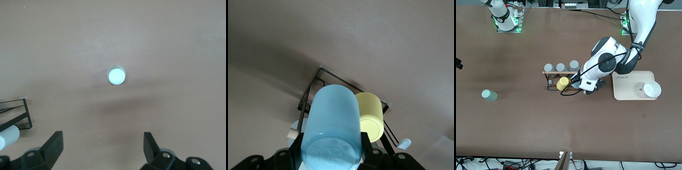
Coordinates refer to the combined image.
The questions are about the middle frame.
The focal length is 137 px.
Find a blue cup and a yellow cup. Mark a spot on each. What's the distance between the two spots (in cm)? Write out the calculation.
Blue cup: pixel (332, 131), depth ~ 11.9 cm
Yellow cup: pixel (369, 114), depth ~ 22.9 cm
Offset across the image ~ 5.6 cm
Depth offset = 22.9 - 11.9 = 11.0 cm
Total distance = sqrt(offset across the image**2 + depth offset**2) = sqrt(5.6**2 + 11.0**2) = 12.3 cm
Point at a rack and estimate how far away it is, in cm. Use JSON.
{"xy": [317, 73], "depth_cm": 34.6}
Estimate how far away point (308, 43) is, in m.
0.316
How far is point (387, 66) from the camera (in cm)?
36.5
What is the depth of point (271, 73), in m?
0.334
